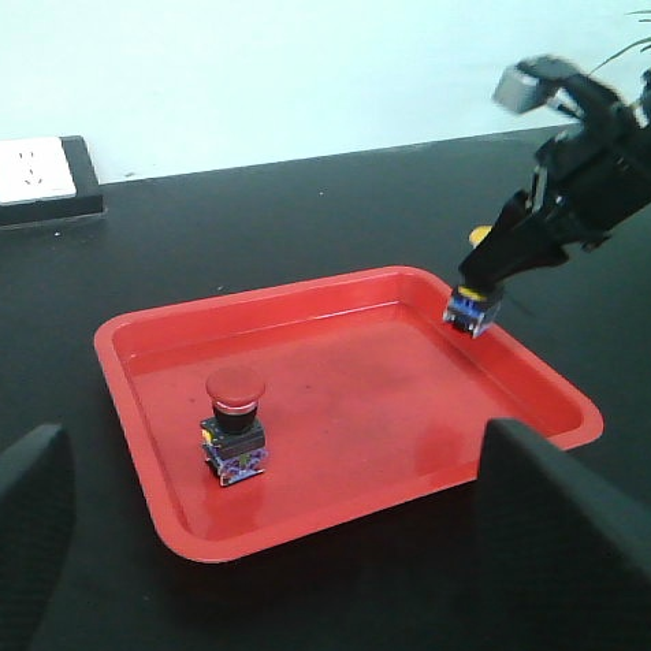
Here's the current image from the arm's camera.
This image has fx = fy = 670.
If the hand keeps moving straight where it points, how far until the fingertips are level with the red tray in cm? 37 centimeters
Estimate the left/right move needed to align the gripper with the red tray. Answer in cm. 9 centimeters right
